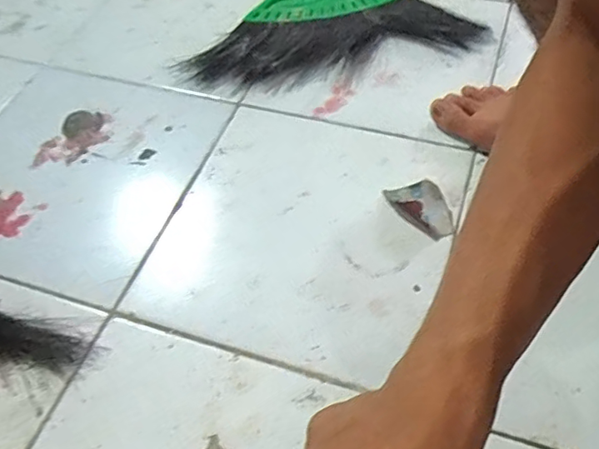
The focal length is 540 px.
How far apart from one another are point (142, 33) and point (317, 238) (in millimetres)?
434

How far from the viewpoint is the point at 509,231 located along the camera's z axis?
0.940 ft

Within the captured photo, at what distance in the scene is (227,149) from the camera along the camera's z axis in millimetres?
645

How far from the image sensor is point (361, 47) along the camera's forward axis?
2.351ft

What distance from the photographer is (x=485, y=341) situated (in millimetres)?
265

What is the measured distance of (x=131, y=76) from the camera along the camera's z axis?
0.73 metres

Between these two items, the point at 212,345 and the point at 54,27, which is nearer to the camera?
the point at 212,345

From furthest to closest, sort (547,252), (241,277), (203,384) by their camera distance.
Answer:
(241,277)
(203,384)
(547,252)

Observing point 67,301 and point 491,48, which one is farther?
point 491,48

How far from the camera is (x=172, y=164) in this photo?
645 millimetres

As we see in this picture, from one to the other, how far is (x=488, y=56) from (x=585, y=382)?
0.44 m

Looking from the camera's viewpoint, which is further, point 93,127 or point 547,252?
point 93,127

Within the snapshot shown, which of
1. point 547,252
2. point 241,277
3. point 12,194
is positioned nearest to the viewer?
point 547,252

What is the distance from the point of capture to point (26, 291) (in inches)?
22.26

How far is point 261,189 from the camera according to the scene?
60.7 centimetres

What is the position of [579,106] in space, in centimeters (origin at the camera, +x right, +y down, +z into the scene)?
(15.4, -6.5, 28.7)

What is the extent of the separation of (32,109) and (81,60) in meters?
0.10

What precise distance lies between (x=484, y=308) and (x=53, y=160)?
0.57 m

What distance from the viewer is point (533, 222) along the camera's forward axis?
0.28 meters

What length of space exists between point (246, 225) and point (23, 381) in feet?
0.81

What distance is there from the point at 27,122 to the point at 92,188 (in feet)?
0.49

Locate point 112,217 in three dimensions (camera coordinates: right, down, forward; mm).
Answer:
(-202, -8, 600)

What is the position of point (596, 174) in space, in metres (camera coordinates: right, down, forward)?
(0.163, -0.027, 0.287)
